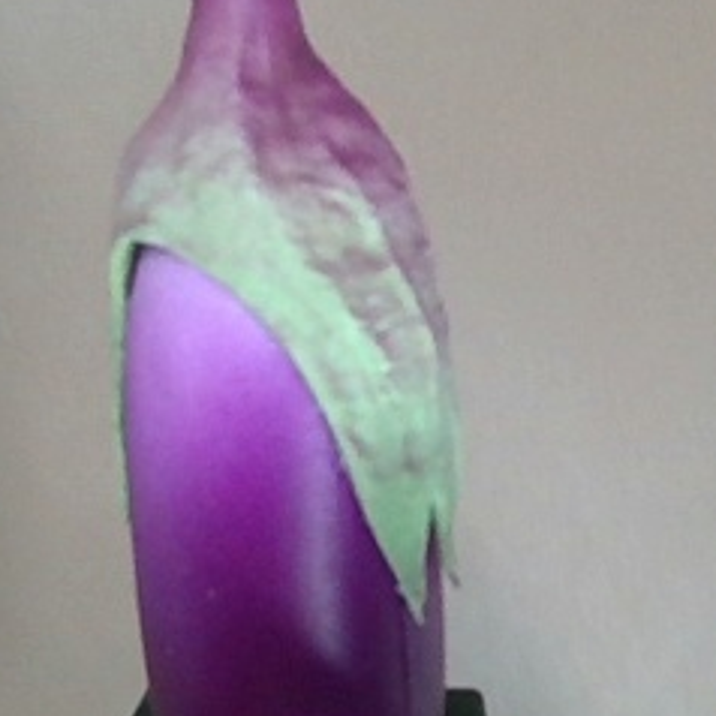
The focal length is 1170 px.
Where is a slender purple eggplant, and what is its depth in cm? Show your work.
Position in the image: (278, 314)
Endpoints: (128, 473), (452, 451)
Apparent span = sqrt((452 - 128)**2 + (473 - 451)**2) = 325 px
Physical span ~ 3.4 cm
Distance = focal length * physical span / apparent span = 1170 * 3.4 / 325 = 12.2 cm
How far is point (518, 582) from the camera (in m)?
0.434
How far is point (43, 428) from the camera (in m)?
0.391
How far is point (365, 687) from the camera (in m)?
0.121
